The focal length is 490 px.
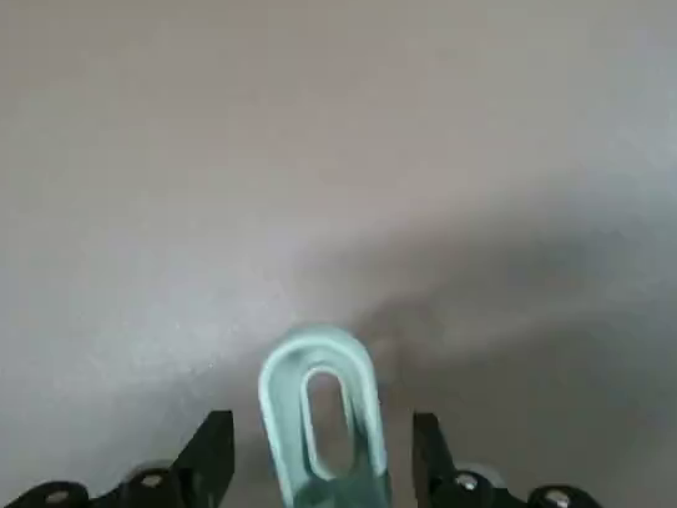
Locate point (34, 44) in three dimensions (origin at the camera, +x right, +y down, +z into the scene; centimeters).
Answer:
(-15.0, -10.3, 24.5)

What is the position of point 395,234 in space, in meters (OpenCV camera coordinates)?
(0.026, -0.009, 0.220)

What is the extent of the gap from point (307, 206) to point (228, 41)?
8.9 centimetres

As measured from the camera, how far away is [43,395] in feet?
0.741

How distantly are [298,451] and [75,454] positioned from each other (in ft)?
0.463

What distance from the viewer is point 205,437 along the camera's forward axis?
12.8 cm

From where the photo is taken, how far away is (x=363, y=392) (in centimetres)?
13.3

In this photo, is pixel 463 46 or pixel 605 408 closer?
pixel 605 408

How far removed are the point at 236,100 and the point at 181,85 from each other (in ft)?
0.093

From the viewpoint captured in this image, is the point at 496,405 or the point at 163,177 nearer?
the point at 496,405

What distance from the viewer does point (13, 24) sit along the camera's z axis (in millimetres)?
247

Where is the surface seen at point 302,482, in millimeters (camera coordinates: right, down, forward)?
(-11, 68, 141)

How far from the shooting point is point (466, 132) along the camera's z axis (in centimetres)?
22.2

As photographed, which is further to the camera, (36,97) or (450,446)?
(36,97)

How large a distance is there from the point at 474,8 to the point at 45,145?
8.46 inches

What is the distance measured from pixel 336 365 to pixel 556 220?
133mm

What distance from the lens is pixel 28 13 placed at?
24.7 cm

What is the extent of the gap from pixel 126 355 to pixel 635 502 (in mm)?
236

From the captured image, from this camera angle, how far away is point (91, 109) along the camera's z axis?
0.783 ft

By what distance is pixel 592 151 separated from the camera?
0.217 meters

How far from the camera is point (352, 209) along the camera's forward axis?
8.77 inches
